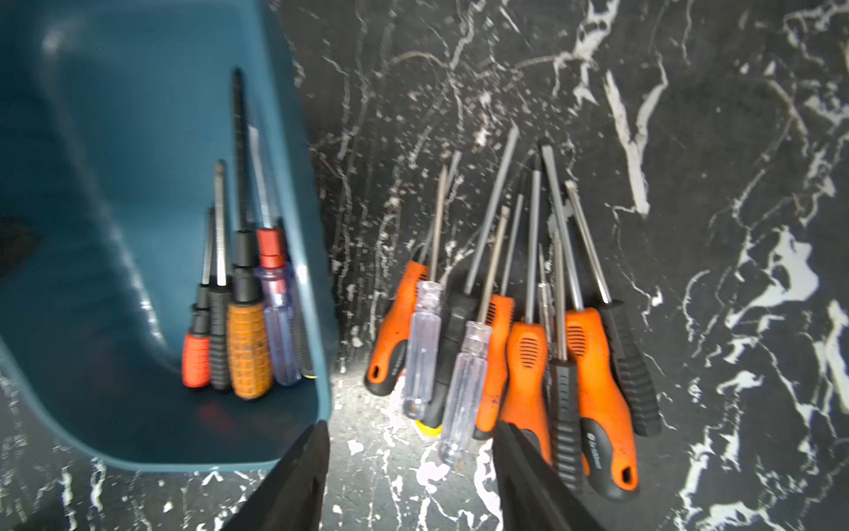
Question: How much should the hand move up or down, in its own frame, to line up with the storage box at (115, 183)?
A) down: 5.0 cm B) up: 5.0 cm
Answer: B

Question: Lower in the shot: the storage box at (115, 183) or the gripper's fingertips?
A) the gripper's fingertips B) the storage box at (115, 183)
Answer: A

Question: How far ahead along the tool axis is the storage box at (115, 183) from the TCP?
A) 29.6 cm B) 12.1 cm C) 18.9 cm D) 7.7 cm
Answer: B

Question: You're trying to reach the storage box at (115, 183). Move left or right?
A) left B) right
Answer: A

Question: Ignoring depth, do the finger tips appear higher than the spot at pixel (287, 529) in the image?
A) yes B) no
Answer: A

